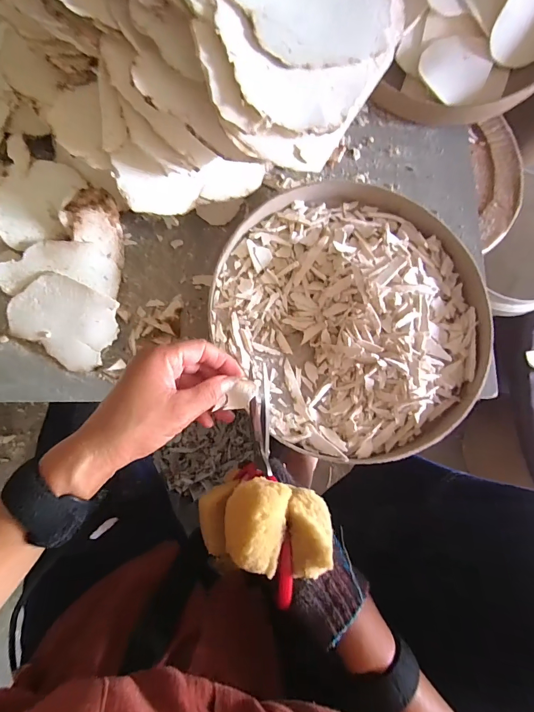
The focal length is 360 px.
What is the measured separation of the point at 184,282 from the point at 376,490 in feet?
1.136

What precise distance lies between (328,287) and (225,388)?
0.570ft

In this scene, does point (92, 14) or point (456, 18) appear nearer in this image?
point (92, 14)

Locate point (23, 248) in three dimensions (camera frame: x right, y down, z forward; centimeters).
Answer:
(-26.1, -11.5, 38.4)

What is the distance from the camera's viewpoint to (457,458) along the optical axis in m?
0.949

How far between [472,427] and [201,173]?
0.855 metres

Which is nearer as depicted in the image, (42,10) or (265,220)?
(42,10)

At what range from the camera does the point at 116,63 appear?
298mm

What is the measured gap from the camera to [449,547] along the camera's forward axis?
0.376m

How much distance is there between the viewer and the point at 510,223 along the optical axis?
472mm

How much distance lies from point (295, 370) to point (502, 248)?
2.400ft

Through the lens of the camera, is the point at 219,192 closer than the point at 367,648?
No

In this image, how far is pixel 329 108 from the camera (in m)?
0.279

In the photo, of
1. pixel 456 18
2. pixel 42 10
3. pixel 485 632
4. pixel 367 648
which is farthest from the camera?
pixel 456 18

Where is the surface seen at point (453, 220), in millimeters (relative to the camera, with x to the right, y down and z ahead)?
(237, -172, 455)

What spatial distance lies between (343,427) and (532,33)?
1.784 ft

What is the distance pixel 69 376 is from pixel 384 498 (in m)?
0.390

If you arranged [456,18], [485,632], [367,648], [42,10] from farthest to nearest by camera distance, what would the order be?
[456,18]
[485,632]
[42,10]
[367,648]

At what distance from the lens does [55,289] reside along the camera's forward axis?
1.217 ft

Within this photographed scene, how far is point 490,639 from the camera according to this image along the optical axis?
0.330 metres

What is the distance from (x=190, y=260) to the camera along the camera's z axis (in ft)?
1.358

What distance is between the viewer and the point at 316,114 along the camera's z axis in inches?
10.87

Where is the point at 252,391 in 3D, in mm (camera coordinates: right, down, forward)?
(-12, 30, 308)
